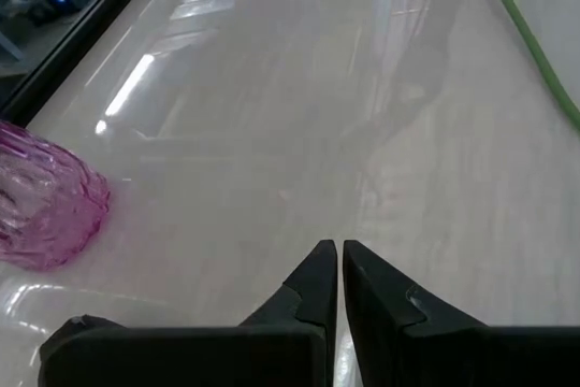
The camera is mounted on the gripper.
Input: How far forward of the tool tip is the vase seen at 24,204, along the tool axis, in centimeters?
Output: About 5.2 cm.
